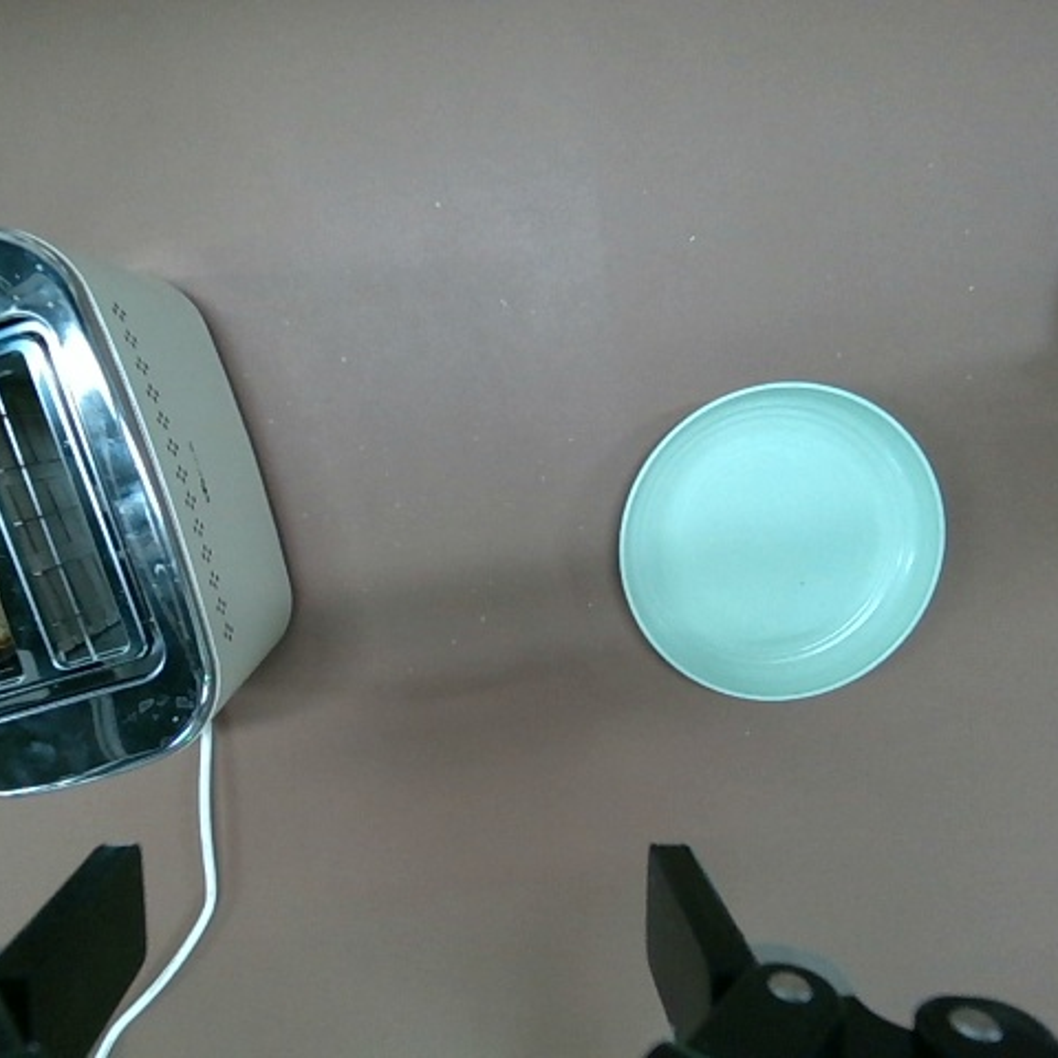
<question>In normalised coordinates running from -1 at the right edge to +1 at the left edge, is the blue plate seen at (785, 516)'s horizontal coordinate negative or positive?</question>
<answer>negative</answer>
<question>To get the blue plate seen at (785, 516) out of the picture by the shortest sideways route, do I slide it right or left?</question>
<answer>right</answer>
